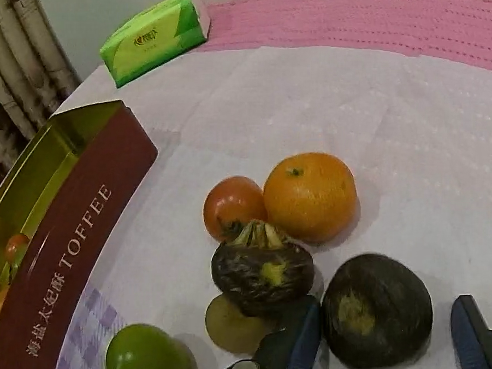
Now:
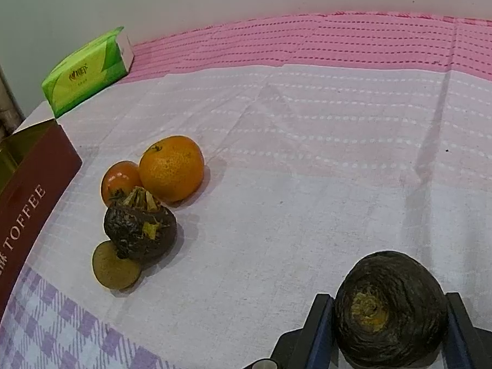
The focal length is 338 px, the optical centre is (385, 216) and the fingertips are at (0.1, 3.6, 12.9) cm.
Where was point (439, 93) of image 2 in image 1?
out of view
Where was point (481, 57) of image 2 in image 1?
out of view
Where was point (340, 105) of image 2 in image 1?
out of view
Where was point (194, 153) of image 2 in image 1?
[348, 183]
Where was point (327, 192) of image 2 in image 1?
out of view
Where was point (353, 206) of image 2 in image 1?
out of view
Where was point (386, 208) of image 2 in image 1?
out of view
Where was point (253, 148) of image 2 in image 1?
[414, 172]
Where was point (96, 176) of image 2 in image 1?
[182, 175]
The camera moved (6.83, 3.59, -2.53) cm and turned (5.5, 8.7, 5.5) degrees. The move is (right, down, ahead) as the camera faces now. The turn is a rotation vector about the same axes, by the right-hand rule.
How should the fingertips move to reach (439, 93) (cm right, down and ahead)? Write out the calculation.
Match in image 1: out of view, so can't triangulate
Depth ≈ 22.4 cm
Right of the camera ≈ 3.8 cm
Down from the camera ≈ -8.6 cm
From the fingertips = (right, down, depth) − fingertips = (3.8, -8.6, 22.4) − (0.1, 3.6, 12.9) = (3.7, -12.2, 9.5) cm
If I closed now, would that point be between the fingertips? no
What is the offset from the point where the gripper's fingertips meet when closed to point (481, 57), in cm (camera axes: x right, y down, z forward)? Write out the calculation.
Match in image 1: out of view, so can't triangulate
Depth ≈ 26.5 cm
Right of the camera ≈ 8.5 cm
Down from the camera ≈ -14.0 cm
From the fingertips = (right, down, depth) − fingertips = (8.5, -14.0, 26.5) − (0.1, 3.6, 12.9) = (8.4, -17.6, 13.6) cm
If I closed now, would that point be between the fingertips? no
